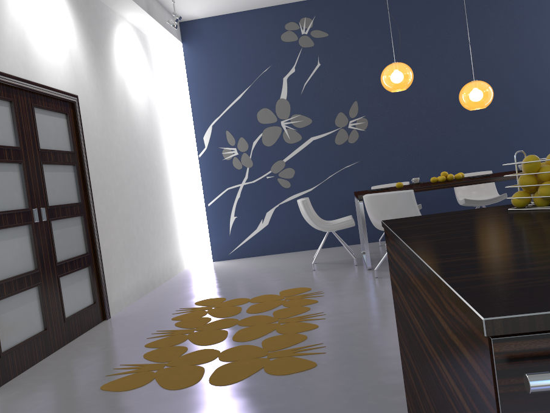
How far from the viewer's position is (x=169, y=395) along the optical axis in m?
2.86

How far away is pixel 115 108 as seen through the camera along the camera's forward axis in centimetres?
576

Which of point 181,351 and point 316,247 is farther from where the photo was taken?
point 316,247

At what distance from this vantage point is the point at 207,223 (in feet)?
26.8

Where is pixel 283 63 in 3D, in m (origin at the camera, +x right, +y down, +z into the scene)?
(0.12, -2.03, 7.62)

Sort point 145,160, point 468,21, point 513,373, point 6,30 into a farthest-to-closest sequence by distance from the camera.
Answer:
1. point 468,21
2. point 145,160
3. point 6,30
4. point 513,373

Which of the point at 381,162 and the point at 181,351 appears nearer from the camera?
the point at 181,351

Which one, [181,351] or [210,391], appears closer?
[210,391]

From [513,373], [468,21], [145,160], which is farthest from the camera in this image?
[468,21]

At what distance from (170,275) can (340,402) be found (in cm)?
467

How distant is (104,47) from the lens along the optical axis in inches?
224

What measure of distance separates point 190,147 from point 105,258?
3.39 m

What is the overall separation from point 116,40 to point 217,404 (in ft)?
15.3

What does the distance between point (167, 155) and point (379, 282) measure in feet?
12.3

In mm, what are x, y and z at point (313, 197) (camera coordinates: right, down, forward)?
(542, -135, 7691)

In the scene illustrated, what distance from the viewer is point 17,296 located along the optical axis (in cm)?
370

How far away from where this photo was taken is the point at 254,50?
7655mm

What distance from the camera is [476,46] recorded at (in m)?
7.33

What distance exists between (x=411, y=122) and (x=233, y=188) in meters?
2.67

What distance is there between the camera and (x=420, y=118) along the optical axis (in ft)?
24.5

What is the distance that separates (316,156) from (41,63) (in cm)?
415

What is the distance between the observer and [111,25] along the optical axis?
19.5ft

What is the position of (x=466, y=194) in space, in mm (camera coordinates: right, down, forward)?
(2483, -162, 6997)
